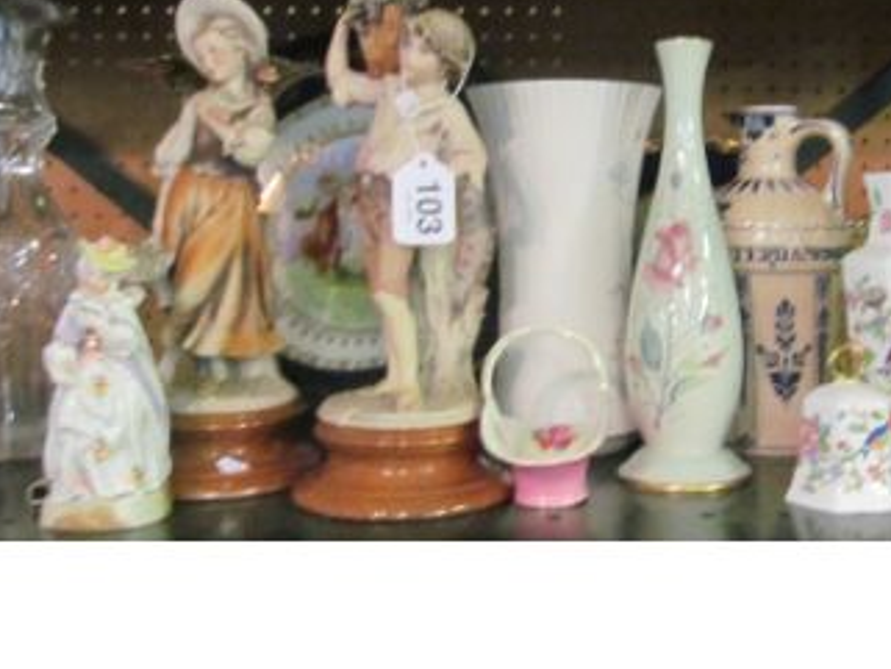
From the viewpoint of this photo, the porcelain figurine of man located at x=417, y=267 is 103.1cm away.
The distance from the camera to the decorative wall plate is 116.5cm.
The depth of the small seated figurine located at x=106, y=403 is 95.9cm.
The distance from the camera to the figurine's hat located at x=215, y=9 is 103.0cm.
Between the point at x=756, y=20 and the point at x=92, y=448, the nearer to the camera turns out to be the point at x=92, y=448.
